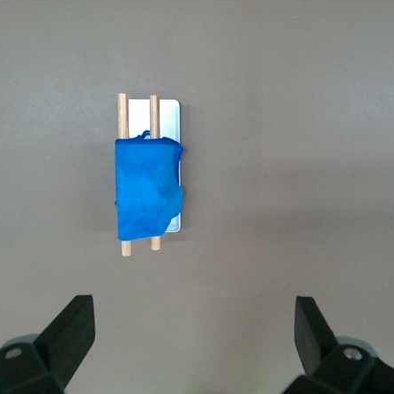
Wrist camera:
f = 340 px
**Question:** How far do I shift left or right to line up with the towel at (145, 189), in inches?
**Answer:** The sideways correction needed to align the end effector with the towel at (145, 189) is 3.8 in left.

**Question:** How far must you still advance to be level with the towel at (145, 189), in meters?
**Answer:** Along the tool axis, the towel at (145, 189) sits beyond the tool tip by 0.351 m.

